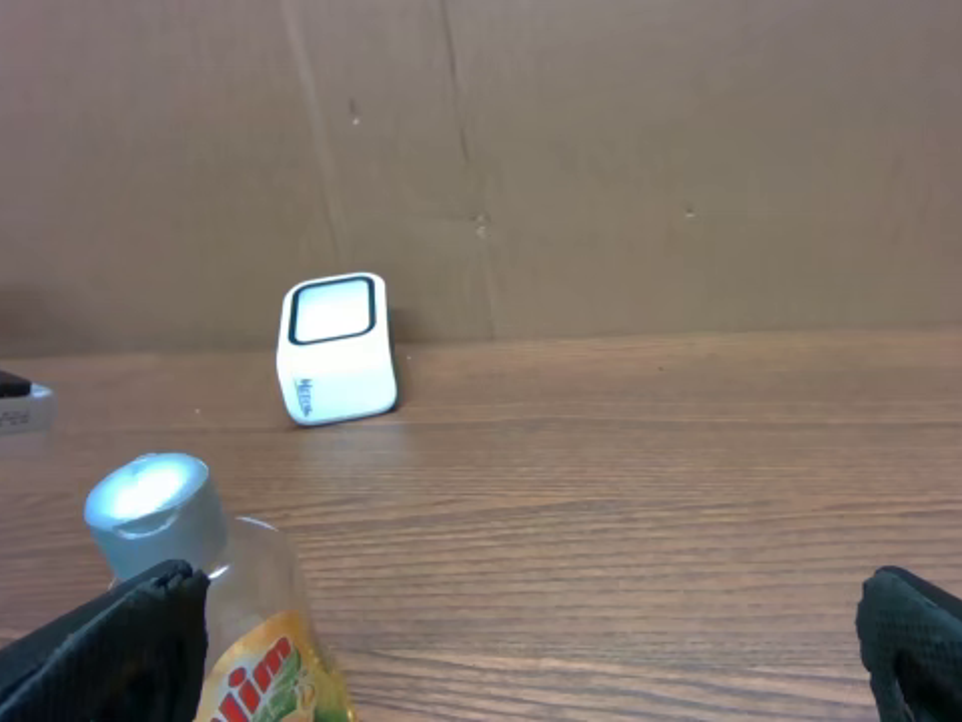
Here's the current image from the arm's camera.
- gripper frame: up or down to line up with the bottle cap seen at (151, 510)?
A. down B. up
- A
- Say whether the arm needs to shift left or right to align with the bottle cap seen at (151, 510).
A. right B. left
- B
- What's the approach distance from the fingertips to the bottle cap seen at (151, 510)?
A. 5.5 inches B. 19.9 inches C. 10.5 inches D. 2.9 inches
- D
